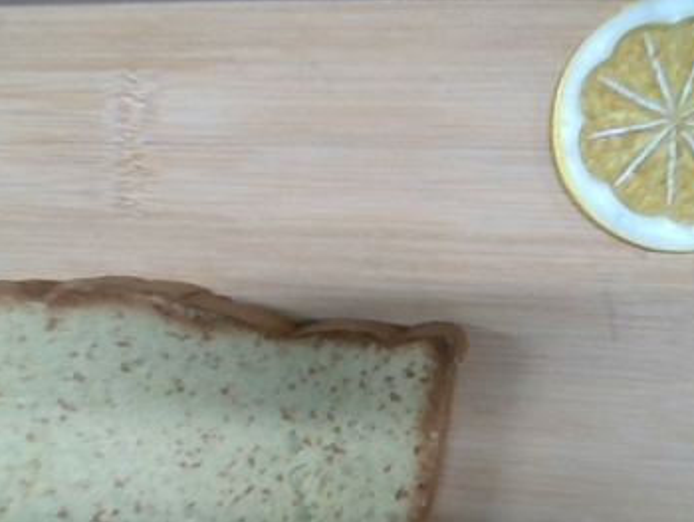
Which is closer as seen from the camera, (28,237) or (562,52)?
(562,52)

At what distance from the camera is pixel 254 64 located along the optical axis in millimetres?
197

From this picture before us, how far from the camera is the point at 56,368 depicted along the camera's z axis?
0.634 feet

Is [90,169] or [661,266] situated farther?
[90,169]

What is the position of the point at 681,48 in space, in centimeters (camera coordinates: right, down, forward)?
(7.6, -4.8, 17.7)

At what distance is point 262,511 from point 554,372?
0.264 feet

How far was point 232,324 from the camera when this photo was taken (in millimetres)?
188

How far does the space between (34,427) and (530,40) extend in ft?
0.514

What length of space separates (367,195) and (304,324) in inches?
1.43

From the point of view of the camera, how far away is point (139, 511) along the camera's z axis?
0.192 meters

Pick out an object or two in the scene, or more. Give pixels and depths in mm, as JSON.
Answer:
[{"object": "slice", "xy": [165, 497], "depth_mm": 191}]

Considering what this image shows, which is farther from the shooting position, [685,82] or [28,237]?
[28,237]

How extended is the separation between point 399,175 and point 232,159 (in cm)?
4.3

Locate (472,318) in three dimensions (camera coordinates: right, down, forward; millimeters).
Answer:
(32, 15, 192)

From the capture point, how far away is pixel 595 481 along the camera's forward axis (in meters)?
0.189

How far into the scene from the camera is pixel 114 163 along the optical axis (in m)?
0.205

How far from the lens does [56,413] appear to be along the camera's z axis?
19.4 cm

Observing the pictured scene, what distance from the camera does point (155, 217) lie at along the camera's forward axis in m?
0.204
